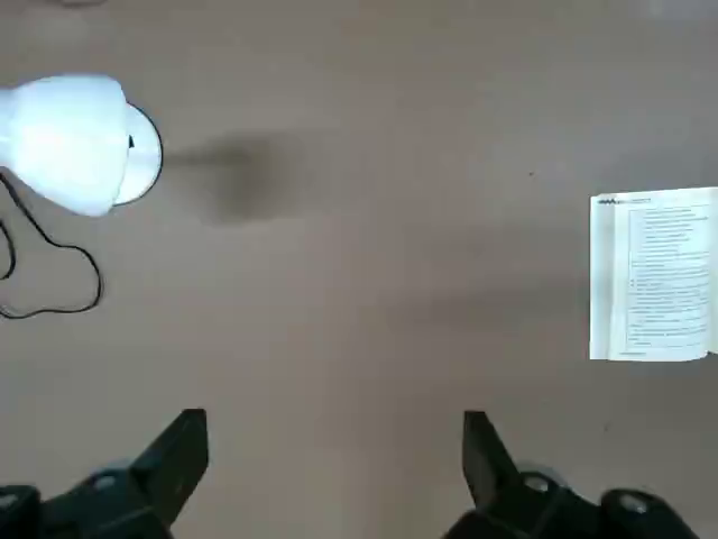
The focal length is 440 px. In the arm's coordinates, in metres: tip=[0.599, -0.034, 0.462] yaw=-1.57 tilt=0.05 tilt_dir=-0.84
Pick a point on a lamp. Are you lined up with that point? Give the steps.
Lamp: pixel (83, 148)
Spot straight below the gripper: (349, 279)
Error right in the image ≈ -0.188 m
Error up in the image ≈ 0.128 m
Image right, in the arm's axes = (cos(yaw), sin(yaw)) = (cos(-1.57), sin(-1.57)) = (0.001, -1.000)
Image up, in the arm's axes = (-sin(yaw), cos(yaw)) = (1.000, 0.001)
Move = error right × image right + error up × image up = -0.188 × (0.001, -1.000) + 0.128 × (1.000, 0.001) = (0.128, 0.188) m
New position = tip + move = (0.599, -0.034) + (0.128, 0.188) = (0.727, 0.154) m
Distance to move = √(0.128² + 0.188²) = 0.227 m
Lined up (within 0.02 m)? 0.227 ≥ 0.02, so no
